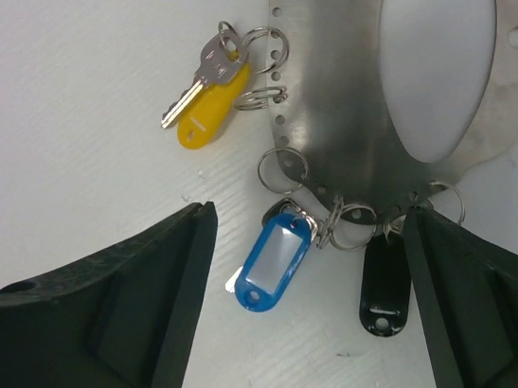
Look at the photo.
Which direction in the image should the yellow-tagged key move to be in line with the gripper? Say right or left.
right
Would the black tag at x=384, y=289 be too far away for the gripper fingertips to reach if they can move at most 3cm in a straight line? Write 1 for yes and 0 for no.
1
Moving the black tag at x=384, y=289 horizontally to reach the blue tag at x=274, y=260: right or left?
left
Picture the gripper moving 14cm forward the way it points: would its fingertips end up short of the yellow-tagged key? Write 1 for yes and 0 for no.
0
